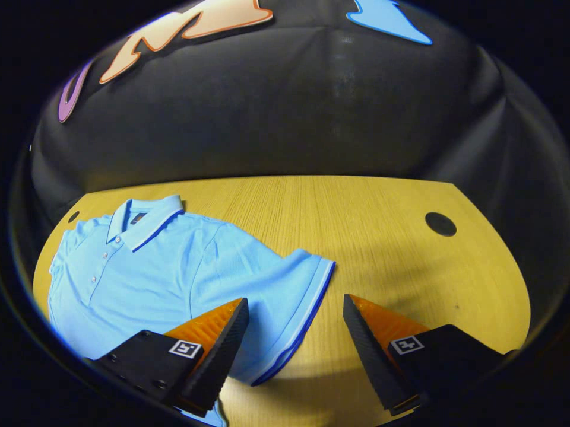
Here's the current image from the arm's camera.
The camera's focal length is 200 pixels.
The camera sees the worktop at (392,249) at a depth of 0.188 m.
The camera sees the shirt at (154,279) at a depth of 0.159 m.
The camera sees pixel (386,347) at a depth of 0.060 m.
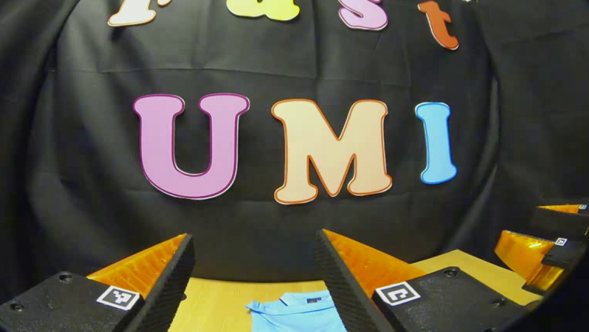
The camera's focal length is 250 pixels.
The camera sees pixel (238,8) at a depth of 0.591 m.
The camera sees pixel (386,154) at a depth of 0.656 m.
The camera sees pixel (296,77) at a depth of 0.621 m.
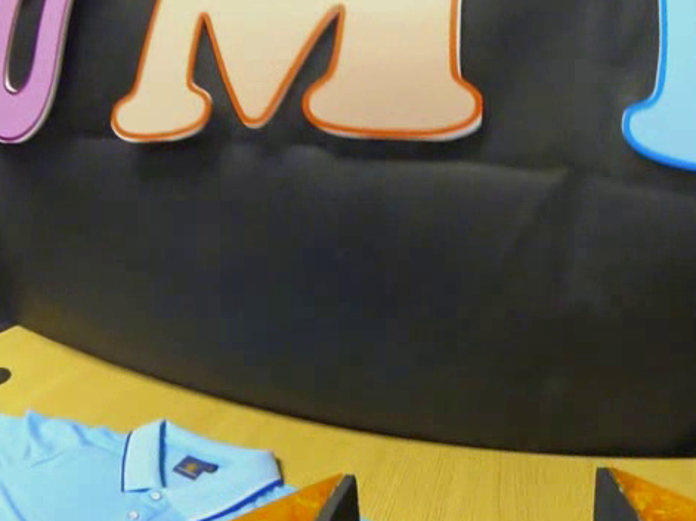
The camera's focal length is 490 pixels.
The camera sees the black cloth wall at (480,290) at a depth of 0.396 m.
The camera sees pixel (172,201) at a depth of 0.454 m.
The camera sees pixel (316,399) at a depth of 0.497 m.
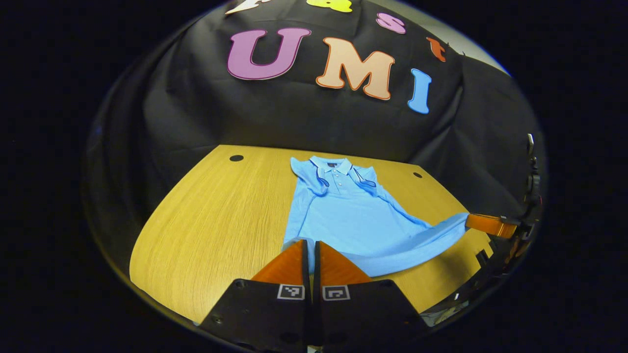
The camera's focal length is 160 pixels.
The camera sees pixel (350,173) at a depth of 0.514 m.
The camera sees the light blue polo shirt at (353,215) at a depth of 0.353 m.
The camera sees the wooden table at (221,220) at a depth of 0.276 m.
